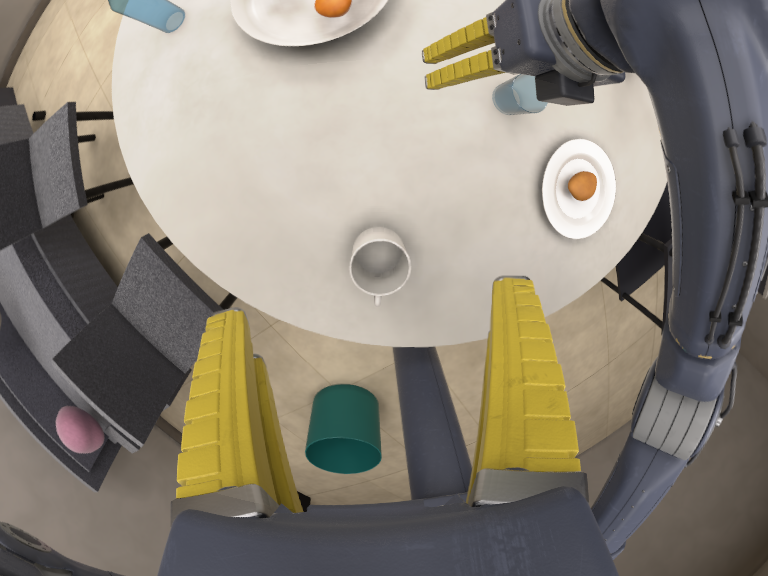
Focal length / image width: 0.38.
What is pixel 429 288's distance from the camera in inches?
23.35

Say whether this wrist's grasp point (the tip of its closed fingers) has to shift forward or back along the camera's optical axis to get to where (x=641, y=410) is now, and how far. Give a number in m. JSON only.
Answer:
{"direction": "forward", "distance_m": 0.050}

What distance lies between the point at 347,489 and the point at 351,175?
2.966m

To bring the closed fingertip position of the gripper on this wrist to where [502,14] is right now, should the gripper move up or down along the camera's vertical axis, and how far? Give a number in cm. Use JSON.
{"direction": "up", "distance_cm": 20.5}

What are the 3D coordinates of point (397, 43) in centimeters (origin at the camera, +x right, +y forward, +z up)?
(2.3, 37.7, 42.2)

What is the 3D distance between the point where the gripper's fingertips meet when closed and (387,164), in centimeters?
41.0

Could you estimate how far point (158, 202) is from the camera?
467 mm

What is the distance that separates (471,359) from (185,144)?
171.0 cm

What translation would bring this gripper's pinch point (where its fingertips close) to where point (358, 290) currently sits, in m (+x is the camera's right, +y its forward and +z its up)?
(-0.045, 0.441, 0.016)

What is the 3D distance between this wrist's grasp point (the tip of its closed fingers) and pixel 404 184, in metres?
0.409

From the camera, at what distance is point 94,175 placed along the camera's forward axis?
996 mm

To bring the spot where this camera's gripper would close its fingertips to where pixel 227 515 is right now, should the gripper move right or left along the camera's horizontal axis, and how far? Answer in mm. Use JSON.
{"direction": "left", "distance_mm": 26}

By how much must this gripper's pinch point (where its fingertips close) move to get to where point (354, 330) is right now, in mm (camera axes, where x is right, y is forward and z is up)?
(-58, 485, -72)

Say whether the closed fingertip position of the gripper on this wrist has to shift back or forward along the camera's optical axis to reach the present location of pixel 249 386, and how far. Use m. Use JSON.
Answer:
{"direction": "back", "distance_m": 0.057}

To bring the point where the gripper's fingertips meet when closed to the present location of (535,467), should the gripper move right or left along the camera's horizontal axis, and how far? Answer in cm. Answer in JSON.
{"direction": "right", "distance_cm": 3.9}

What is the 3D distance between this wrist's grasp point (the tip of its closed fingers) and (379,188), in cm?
40.4

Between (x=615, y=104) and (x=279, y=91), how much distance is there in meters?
0.707

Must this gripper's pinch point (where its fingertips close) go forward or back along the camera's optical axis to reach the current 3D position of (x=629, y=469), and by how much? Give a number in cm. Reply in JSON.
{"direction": "forward", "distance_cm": 6.1}

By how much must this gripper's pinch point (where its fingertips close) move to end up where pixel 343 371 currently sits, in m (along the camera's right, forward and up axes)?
(-0.233, 1.515, -0.474)

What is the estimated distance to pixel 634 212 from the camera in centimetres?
52.9
